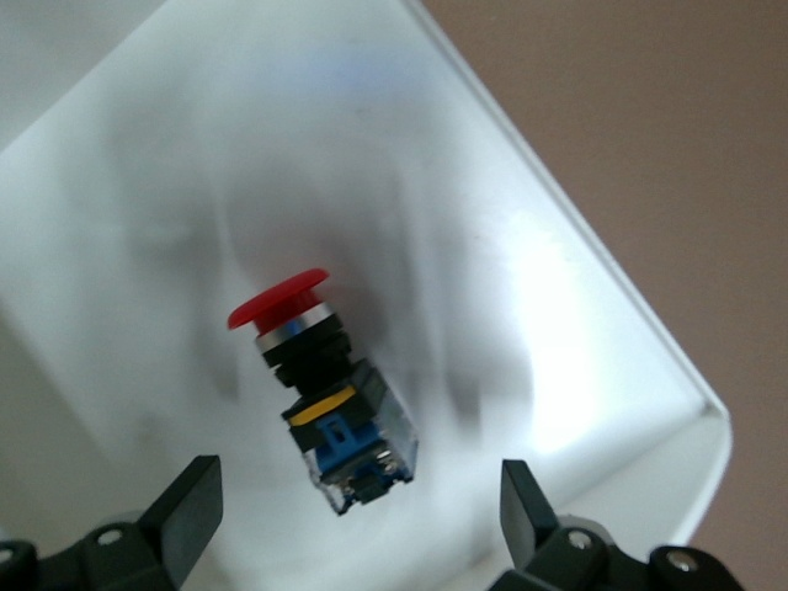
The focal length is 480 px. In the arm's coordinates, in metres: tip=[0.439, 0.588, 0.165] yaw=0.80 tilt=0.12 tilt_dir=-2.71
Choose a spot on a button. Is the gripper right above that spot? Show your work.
Button: pixel (323, 394)
Going straight down, the gripper lands at: (365, 470)
Offset right in the image ≈ -0.011 m
Offset up in the image ≈ 0.030 m
Image right, in the arm's axes = (cos(yaw), sin(yaw)) = (cos(0.80), sin(0.80)) = (0.697, 0.717)
Image up, in the arm's axes = (-sin(yaw), cos(yaw)) = (-0.717, 0.697)
Move = offset right × image right + offset up × image up = -0.011 × (0.697, 0.717) + 0.030 × (-0.717, 0.697) = (-0.029, 0.013) m
Goal = tip + move = (0.439, 0.588) + (-0.029, 0.013) = (0.410, 0.601) m
Length of the move = √((-0.029)² + 0.013²) = 0.032 m
Lined up (within 0.02 m)? 0.032 ≥ 0.02, so no
